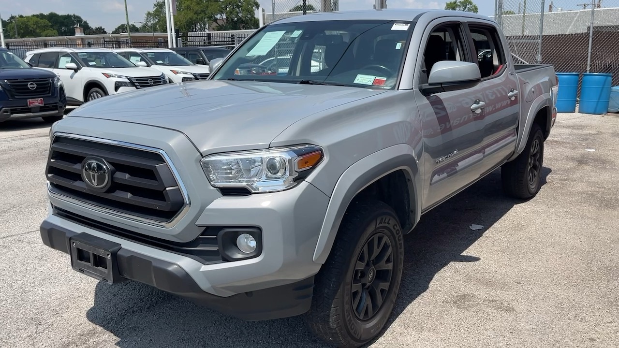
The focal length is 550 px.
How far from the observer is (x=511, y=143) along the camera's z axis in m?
4.95

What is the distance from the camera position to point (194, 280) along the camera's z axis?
2.42 meters

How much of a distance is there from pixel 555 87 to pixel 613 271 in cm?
276

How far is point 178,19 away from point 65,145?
8198cm

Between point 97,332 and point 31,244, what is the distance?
5.91 feet

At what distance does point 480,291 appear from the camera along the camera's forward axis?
3.75 meters

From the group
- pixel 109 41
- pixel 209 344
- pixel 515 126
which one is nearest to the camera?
pixel 209 344

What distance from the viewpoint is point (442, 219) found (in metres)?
5.34

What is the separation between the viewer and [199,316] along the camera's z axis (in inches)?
135

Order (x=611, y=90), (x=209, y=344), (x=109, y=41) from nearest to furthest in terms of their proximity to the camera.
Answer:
1. (x=209, y=344)
2. (x=611, y=90)
3. (x=109, y=41)

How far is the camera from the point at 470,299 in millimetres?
3637

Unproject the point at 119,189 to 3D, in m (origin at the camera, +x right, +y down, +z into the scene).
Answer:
(-0.93, 0.08, 2.68)

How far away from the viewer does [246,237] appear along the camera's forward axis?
7.98 feet

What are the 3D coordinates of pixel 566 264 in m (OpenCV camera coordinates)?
(1.98, 0.69, 4.22)

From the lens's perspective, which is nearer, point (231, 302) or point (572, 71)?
point (231, 302)

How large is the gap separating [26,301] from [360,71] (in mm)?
2692

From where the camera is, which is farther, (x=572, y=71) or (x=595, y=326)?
(x=572, y=71)

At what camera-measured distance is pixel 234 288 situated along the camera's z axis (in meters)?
2.46

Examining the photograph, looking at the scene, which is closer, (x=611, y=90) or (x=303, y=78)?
(x=303, y=78)

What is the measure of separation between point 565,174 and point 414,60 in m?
4.47

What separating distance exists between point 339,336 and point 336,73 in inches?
70.5

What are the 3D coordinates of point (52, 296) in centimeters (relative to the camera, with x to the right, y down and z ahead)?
(-173, 82, 370)

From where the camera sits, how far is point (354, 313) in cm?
290
